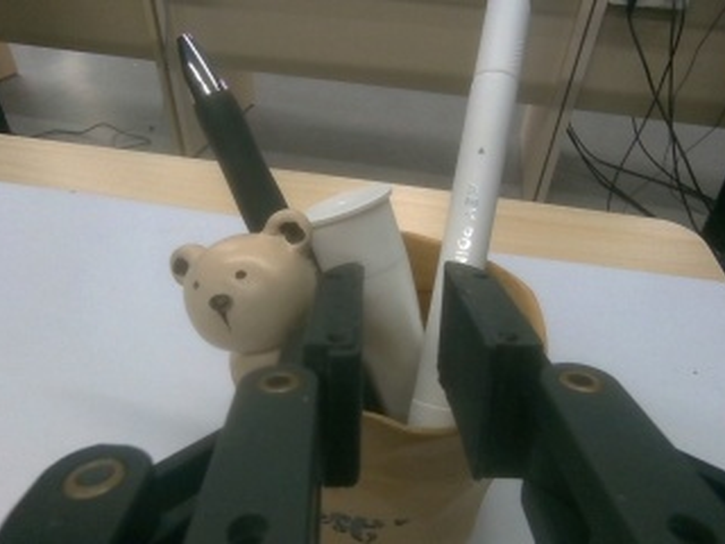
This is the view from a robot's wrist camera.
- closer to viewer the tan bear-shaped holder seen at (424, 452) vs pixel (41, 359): tan bear-shaped holder seen at (424, 452)
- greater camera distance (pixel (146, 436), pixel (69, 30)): pixel (69, 30)
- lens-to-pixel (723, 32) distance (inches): 46.7
